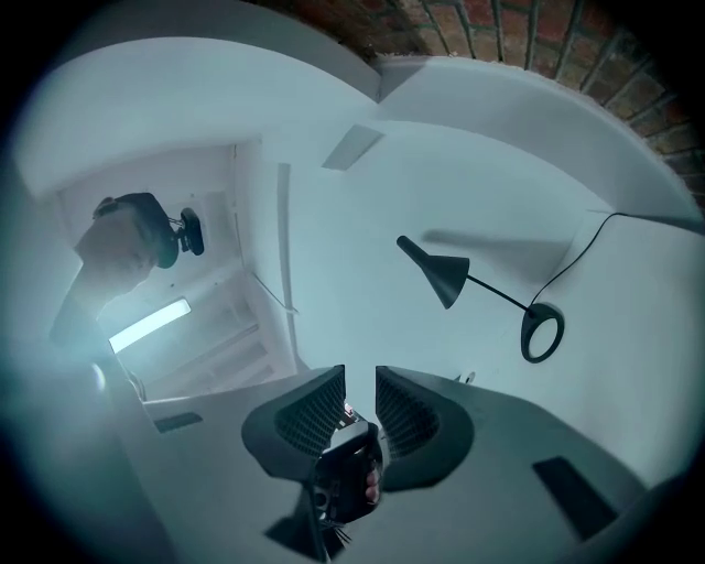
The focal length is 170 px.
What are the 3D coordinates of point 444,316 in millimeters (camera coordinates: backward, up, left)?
(-612, -129, -343)

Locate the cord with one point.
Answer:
(588, 246)

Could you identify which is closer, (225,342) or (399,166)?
(399,166)

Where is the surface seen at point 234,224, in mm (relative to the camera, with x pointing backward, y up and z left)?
(-1521, 662, 1365)

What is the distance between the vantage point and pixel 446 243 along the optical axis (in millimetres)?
509

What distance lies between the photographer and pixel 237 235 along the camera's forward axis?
5.272 feet

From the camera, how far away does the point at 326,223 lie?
2.670 feet

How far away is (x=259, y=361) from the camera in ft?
11.29

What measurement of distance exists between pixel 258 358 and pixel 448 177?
4.47 meters

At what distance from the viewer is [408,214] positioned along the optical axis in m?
0.55

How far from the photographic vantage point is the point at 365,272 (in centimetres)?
78.3

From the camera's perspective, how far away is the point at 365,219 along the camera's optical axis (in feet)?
2.19

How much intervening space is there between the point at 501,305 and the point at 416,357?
479 millimetres

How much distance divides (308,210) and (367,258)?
0.45 metres

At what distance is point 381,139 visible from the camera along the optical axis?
18.93 inches

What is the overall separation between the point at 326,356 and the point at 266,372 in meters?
3.54

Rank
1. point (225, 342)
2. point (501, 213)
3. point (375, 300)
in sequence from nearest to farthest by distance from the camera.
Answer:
1. point (501, 213)
2. point (375, 300)
3. point (225, 342)

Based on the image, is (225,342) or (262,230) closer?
(262,230)
